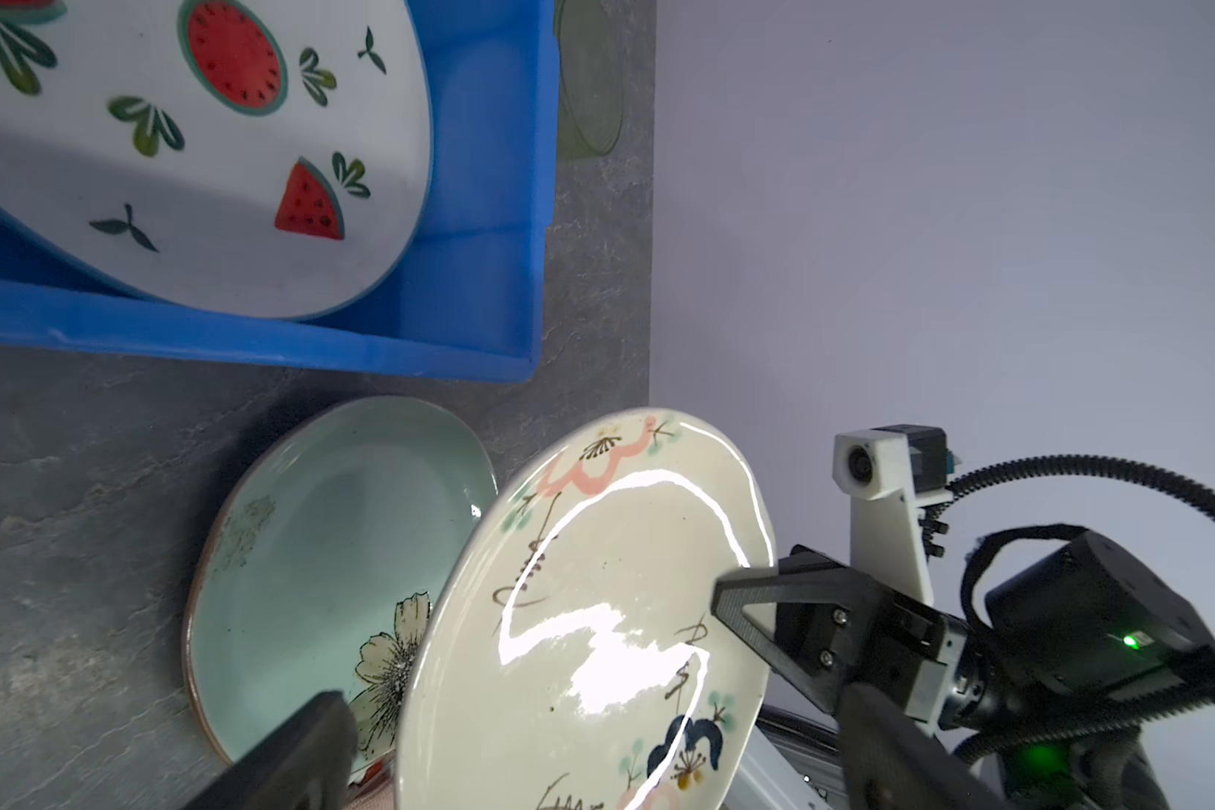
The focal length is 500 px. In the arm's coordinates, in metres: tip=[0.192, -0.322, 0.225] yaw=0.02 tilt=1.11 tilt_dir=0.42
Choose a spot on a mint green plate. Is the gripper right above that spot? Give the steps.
Mint green plate: pixel (346, 522)
Going straight down, the gripper lands at: (95, 551)
Error right in the image ~ 0.104 m
Error up in the image ~ -0.013 m (as if seen from straight overhead; perspective puts the point's pixel above the landing spot)
Image right, in the arm's axes = (cos(yaw), sin(yaw)) = (cos(0.02), sin(0.02)) = (1.000, 0.020)
Image up, in the arm's axes = (-sin(yaw), cos(yaw)) = (-0.020, 1.000)
Move = error right * image right + error up * image up = 0.104 * (1.000, 0.020) + (-0.013) * (-0.020, 1.000) = (0.104, -0.011) m
Target = tip + move = (0.192, -0.322) + (0.104, -0.011) = (0.296, -0.333) m
Distance to move = sqrt(0.104**2 + (-0.011)**2) = 0.105 m
Lined up (within 0.02 m)? 0.105 >= 0.02, so no
